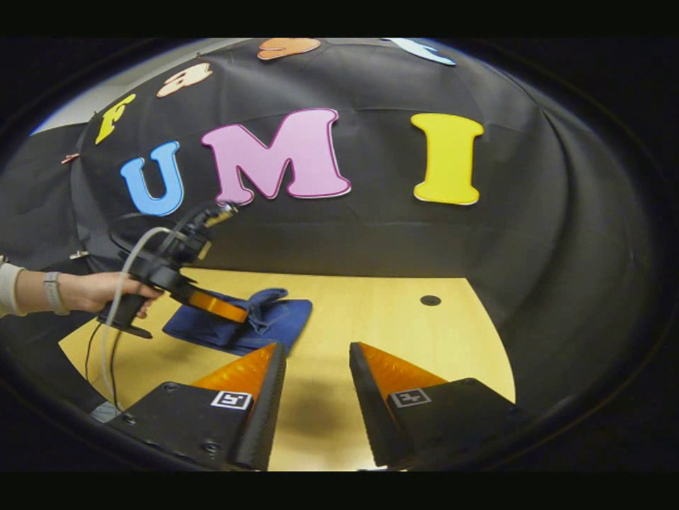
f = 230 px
Which one is more distant from the lens: the surface at x=472, y=270 or the surface at x=380, y=185?
The surface at x=472, y=270
The surface at x=457, y=131 and the surface at x=153, y=283: which of them is farther from the lens?
The surface at x=457, y=131
Estimate the true distance between the surface at x=177, y=341 and the surface at x=380, y=185.
646 millimeters
Please tell me the depth of the surface at x=397, y=304 as seen from the camera.
547 millimeters
Looking at this photo, what's the depth of the surface at x=177, y=341?
394 millimeters
what is distance of the surface at x=433, y=287 to the camera
608 millimeters
Kindly provide the distance between the surface at x=433, y=287 and the surface at x=472, y=270.
154 millimeters
